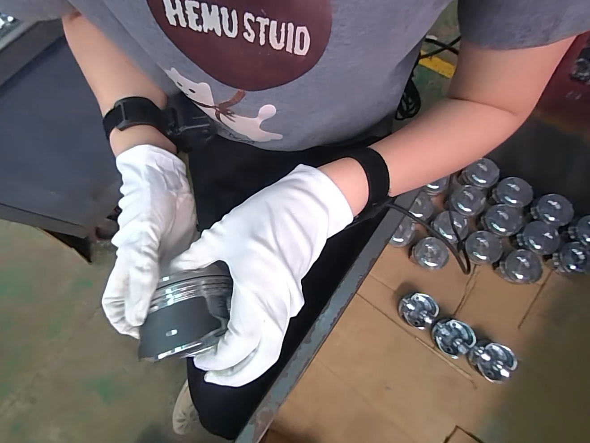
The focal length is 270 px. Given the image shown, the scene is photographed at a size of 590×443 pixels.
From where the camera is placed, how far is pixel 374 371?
68.8 cm

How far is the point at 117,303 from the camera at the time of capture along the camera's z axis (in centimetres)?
22.8

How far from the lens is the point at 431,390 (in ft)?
2.118

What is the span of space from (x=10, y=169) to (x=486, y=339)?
3.895ft

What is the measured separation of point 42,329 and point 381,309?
3.794 ft

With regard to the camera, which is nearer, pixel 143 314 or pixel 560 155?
pixel 143 314

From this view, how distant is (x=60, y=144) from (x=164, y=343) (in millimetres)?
770

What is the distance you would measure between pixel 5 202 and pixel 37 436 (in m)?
0.779

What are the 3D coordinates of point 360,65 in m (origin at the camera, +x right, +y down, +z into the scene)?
(0.047, -0.113, 0.195)

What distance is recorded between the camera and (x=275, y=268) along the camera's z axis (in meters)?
0.181

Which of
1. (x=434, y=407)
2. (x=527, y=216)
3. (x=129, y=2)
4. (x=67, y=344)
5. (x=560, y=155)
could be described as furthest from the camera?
(x=67, y=344)

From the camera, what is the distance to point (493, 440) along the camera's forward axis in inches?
24.22

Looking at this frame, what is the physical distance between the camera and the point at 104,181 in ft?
2.618

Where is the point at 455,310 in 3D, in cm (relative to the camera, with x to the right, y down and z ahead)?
(41.8, 22.9, 70.1)

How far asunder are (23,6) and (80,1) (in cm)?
8.7

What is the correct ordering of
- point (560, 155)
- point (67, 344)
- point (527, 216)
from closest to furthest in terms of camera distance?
point (527, 216) → point (560, 155) → point (67, 344)

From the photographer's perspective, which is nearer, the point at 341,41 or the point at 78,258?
the point at 341,41

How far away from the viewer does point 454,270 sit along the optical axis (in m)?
0.733

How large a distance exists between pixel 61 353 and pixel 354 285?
3.719ft

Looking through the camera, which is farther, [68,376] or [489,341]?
[68,376]

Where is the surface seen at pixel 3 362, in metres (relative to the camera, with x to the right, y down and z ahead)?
(-0.993, 0.480, 0.921)

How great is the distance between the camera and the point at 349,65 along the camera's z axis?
0.193 m

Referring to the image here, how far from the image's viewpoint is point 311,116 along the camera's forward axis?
256 mm
